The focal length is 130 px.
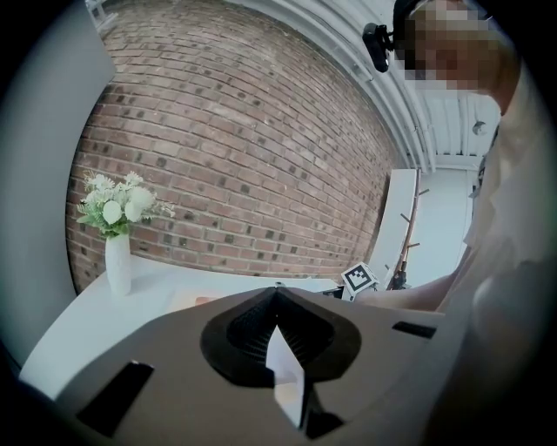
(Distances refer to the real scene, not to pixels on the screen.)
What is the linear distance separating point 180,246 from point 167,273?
12.7 cm

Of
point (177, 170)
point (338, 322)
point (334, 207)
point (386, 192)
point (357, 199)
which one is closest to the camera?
point (338, 322)

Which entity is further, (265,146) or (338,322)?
(265,146)

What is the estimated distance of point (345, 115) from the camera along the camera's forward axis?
756 mm

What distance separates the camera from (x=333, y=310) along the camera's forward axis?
5.8cm

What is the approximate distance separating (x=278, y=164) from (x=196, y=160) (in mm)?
376

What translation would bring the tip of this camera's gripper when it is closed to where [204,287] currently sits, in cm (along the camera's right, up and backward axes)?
(-27.9, -19.6, -33.1)

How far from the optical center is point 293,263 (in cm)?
78.1

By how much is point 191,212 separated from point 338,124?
104.6 cm

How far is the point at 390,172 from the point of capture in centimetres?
120.9

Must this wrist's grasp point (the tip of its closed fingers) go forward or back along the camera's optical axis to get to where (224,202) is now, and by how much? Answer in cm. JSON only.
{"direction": "forward", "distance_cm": 43.5}

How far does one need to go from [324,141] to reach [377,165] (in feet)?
2.533

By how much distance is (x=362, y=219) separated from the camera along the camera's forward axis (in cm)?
104.0

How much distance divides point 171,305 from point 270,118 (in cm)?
85.3

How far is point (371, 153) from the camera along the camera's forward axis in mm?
963

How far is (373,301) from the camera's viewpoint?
9.49 inches

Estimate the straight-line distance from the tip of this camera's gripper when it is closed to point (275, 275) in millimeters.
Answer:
677

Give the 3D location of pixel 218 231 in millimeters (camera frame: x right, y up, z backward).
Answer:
(-251, -36, -556)

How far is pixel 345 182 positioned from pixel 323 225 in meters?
0.363

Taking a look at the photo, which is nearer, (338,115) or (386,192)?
(338,115)

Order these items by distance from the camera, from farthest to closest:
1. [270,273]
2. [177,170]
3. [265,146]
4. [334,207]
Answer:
1. [334,207]
2. [270,273]
3. [265,146]
4. [177,170]

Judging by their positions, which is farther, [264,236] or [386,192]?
[386,192]

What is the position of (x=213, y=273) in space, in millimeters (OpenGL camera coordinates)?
(-289, -234, -561)

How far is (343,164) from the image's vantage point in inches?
32.06

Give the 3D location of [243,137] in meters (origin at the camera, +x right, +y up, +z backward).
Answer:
(-0.144, 0.385, -0.517)

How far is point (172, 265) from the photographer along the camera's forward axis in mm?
480

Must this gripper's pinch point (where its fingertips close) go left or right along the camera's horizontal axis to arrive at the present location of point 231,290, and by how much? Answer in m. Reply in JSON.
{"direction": "left", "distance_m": 0.186}
